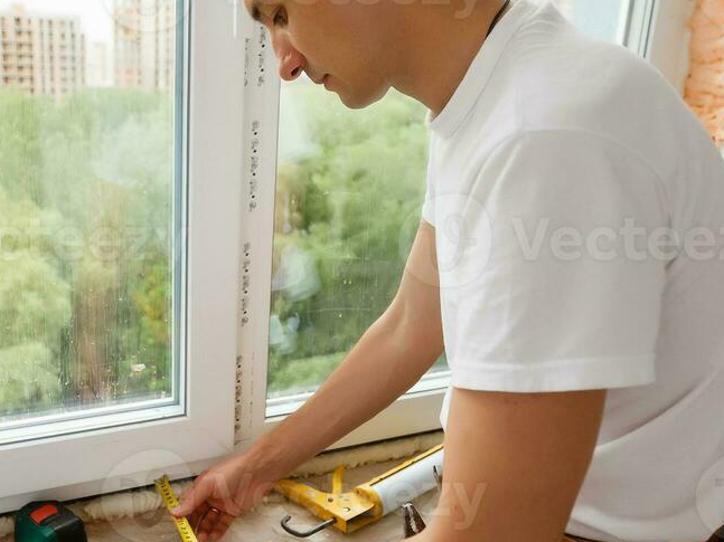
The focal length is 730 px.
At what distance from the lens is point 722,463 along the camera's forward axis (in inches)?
35.4

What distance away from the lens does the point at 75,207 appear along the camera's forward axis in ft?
3.31

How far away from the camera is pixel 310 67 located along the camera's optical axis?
0.82 m

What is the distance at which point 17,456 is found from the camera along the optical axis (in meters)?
0.99

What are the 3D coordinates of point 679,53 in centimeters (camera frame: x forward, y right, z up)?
(153, 58, 41)

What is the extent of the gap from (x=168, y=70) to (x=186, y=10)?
0.29 feet

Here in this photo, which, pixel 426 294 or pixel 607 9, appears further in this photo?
pixel 607 9

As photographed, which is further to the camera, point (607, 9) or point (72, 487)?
point (607, 9)

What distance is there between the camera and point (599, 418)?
67cm

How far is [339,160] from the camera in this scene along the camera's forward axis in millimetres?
1259

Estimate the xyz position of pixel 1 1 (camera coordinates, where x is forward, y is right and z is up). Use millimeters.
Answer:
(892, -473, 355)

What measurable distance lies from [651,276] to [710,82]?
0.96 metres

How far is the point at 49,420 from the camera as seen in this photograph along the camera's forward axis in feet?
3.46

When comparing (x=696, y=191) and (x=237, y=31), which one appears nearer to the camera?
(x=696, y=191)

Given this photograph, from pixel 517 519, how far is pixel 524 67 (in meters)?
0.41

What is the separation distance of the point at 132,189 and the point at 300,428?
444 mm

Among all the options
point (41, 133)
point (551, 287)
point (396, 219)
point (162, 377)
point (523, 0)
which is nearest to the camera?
point (551, 287)

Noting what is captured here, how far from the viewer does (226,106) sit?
105 cm

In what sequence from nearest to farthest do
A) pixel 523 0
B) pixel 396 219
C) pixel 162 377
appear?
pixel 523 0 < pixel 162 377 < pixel 396 219

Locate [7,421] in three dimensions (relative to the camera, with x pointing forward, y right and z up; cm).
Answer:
(102, -54, -23)

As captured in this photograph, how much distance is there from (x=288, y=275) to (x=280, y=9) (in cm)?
55

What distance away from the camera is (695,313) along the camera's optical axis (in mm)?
807

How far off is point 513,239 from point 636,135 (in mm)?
153
